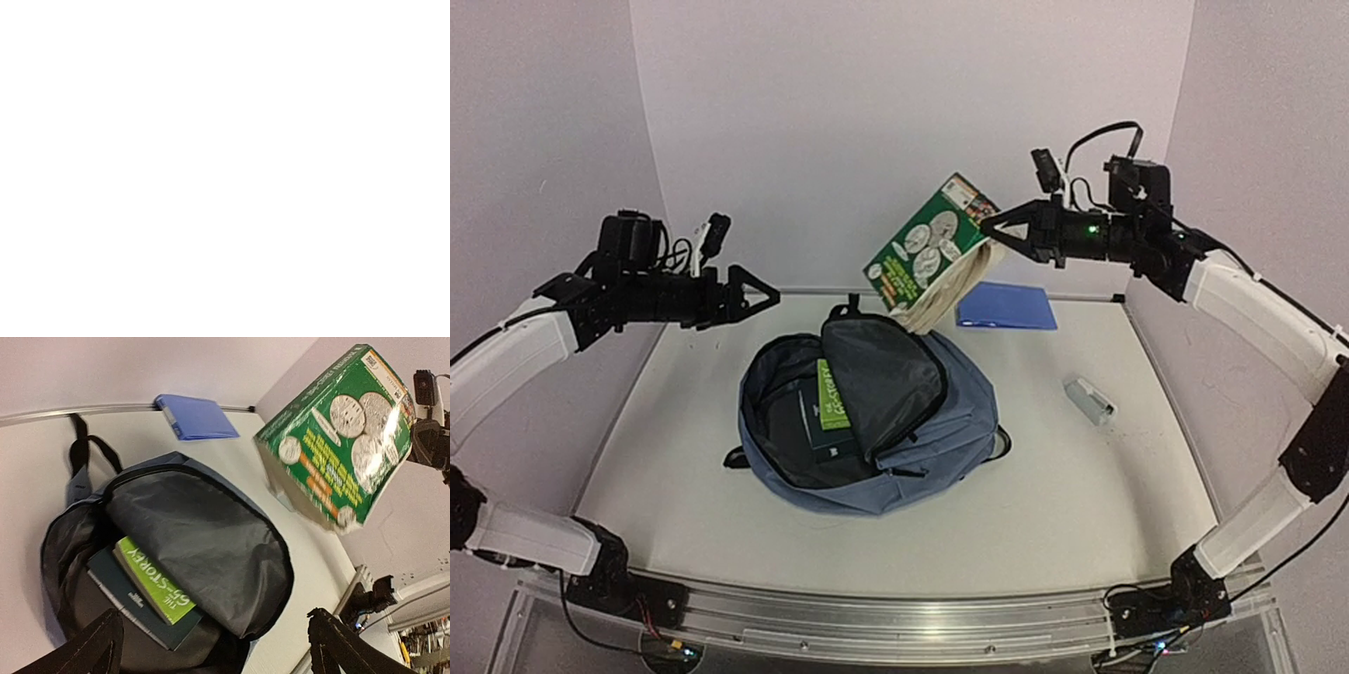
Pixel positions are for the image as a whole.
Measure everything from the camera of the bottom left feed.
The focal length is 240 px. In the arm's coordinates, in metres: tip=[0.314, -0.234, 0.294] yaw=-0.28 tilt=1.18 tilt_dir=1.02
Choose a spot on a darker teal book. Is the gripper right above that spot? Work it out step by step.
Darker teal book: pixel (123, 600)
Spot straight below the gripper: (111, 637)
Error right in the image ≈ 0.003 m
Error up in the image ≈ 0.052 m
Image right, in the arm's axes = (cos(yaw), sin(yaw)) = (cos(-0.28), sin(-0.28)) = (0.961, -0.276)
Image up, in the arm's axes = (-sin(yaw), cos(yaw)) = (0.276, 0.961)
Move = error right · image right + error up · image up = 0.003 · (0.961, -0.276) + 0.052 · (0.276, 0.961) = (0.017, 0.049) m
Target = tip + move = (0.314, -0.234) + (0.017, 0.049) = (0.331, -0.185) m
Length of the move = √(0.017² + 0.049²) = 0.052 m
Lined up (within 0.02 m)? 0.052 ≥ 0.02, so no
